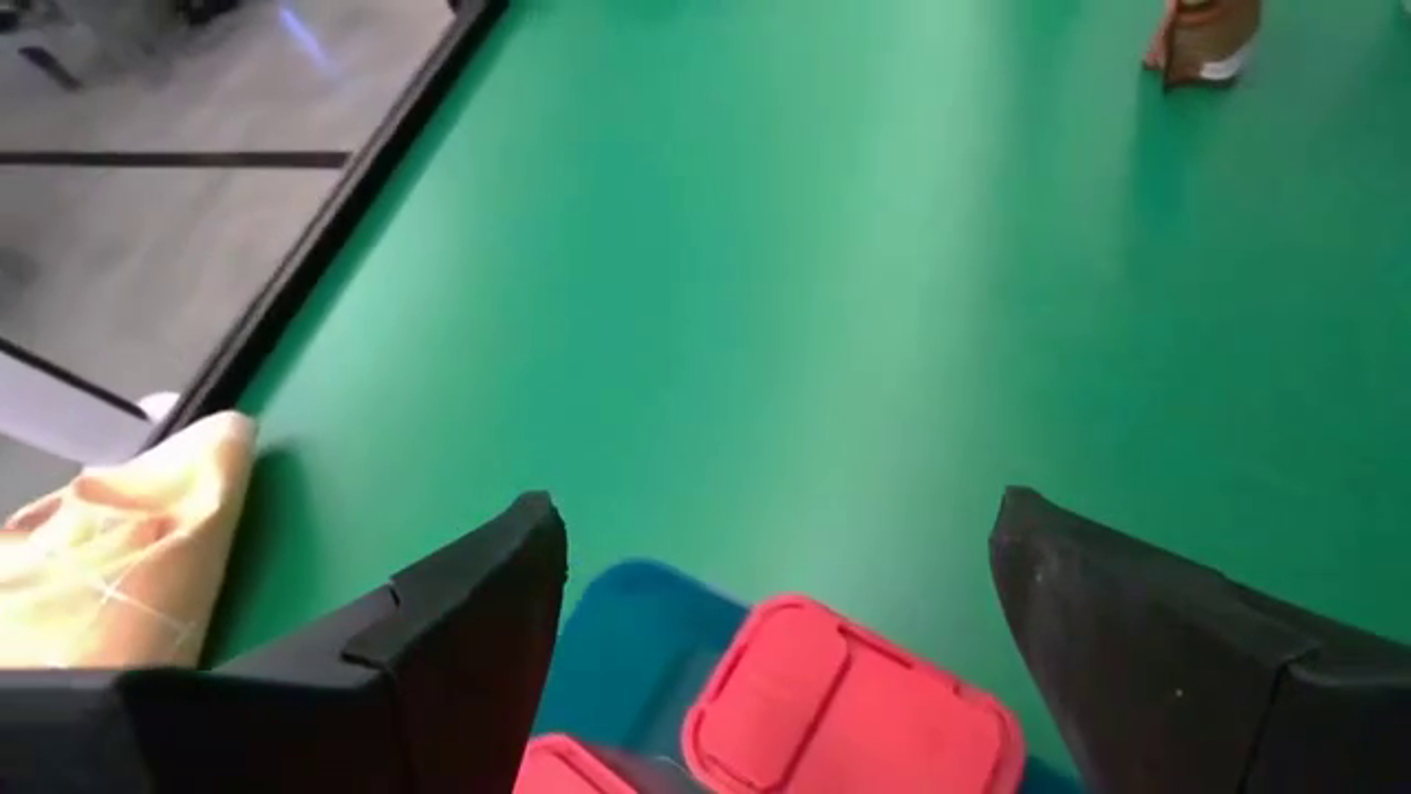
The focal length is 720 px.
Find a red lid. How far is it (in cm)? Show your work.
Position in the image: (830, 715)
Edge pixels: (702, 694), (984, 694)
Size in pixels = 984 - 702 = 282 px
Actual size ≈ 6.2 cm
Distance from the camera = focal length · actual size / size in pixels = 720 · 6.2 / 282 = 15.8 cm
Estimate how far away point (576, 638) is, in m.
0.28
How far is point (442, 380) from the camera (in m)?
0.37
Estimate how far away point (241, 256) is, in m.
2.03
